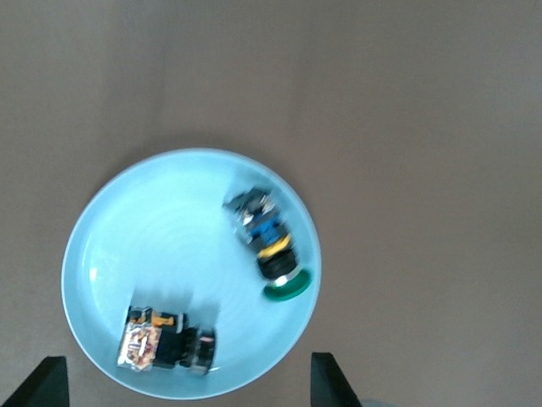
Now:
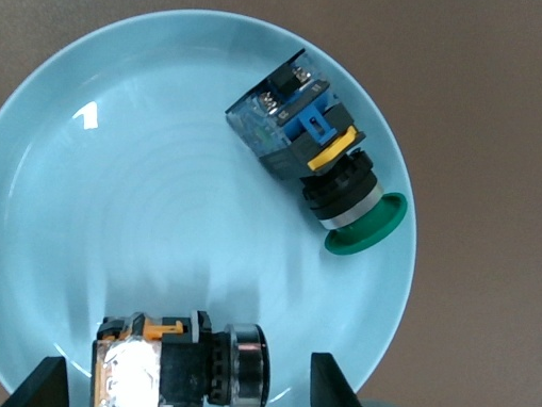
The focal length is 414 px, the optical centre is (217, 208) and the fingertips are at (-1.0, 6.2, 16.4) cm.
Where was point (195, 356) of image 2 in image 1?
[177, 340]
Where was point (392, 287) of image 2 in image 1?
[295, 322]
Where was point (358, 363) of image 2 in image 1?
[267, 358]
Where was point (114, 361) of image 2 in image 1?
[134, 334]
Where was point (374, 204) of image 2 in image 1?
[293, 276]
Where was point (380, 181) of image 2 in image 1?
[300, 263]
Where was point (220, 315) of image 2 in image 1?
[195, 317]
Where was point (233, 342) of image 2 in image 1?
[198, 335]
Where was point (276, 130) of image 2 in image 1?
[245, 232]
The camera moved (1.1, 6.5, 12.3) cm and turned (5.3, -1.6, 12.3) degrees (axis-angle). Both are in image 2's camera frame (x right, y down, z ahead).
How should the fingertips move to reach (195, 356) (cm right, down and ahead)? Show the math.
Same point in image 1: (177, 340)
Lens distortion: small
Corrected for the turn = (177, 340) rotated by (-5.3, 1.6, -12.3) degrees = (222, 388)
Disparity in y = 388 − 356 = 32 px
Pixels from centre = 388 − 208 = 180 px
Depth = (focal length × move down − pixels from centre × move ahead) / disparity = (414 × 6.5 − 180 × 12.3) / 32 = (2691 − 2214) / 32 = 477 / 32 = 14.9 cm
Right of the camera = (x − centre x) × depth / focal length = (195 − 217) × 14.9 / 414 = -0.8 cm
Down from the camera = (y − centre y) × depth / focal length = (356 − 208) × 14.9 / 414 = 5.3 cm
From the fingertips = (right, down, depth) − fingertips = (-0.8, 5.3, 14.9) − (-1.0, 6.2, 16.4) = (0.2, -0.9, -1.5) cm
If I closed now, would that point be between the fingertips? yes
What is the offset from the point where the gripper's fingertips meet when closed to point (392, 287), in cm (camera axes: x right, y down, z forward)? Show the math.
Same point in image 1: (295, 322)
Lens distortion: small
Corrected for the turn = (295, 322) rotated by (-5.3, 1.6, -12.3) degrees = (337, 344)
Disparity in y = 344 − 287 = 57 px
Pixels from centre = 344 − 208 = 136 px
Depth = (focal length × move down − pixels from centre × move ahead) / disparity = (414 × 6.5 − 136 × 12.3) / 57 = (2691 − 1672.8) / 57 = 1018.2 / 57 = 17.9 cm
Right of the camera = (x − centre x) × depth / focal length = (392 − 217) × 17.9 / 414 = 7.6 cm
Down from the camera = (y − centre y) × depth / focal length = (287 − 208) × 17.9 / 414 = 3.4 cm
From the fingertips = (right, down, depth) − fingertips = (7.6, 3.4, 17.9) − (-1.0, 6.2, 16.4) = (8.6, -2.8, 1.5) cm
If I closed now, would that point be between the fingertips? no
